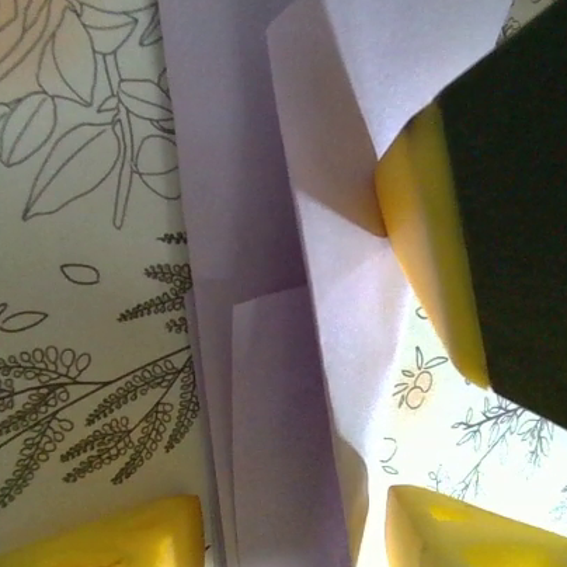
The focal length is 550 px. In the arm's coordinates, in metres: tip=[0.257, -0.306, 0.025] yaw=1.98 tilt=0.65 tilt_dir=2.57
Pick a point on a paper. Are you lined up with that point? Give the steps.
Paper: at (13, 378)
Going straight down, the gripper lands at: (267, 496)
Error right in the picture ≈ -0.041 m
Error up in the picture ≈ 0.029 m
Picture right, in the arm's axes = (cos(yaw), sin(yaw)) = (cos(1.98), sin(1.98)) = (-0.398, 0.917)
Picture up, in the arm's axes = (-sin(yaw), cos(yaw)) = (-0.917, -0.398)
Move = error right · picture right + error up · picture up = -0.041 · (-0.398, 0.917) + 0.029 · (-0.917, -0.398) = (-0.010, -0.049) m
Target = tip + move = (0.257, -0.306) + (-0.010, -0.049) = (0.247, -0.355) m
Distance to move = √((-0.010)² + (-0.049)²) = 0.050 m
Lined up (within 0.02 m)? 0.050 ≥ 0.02, so no
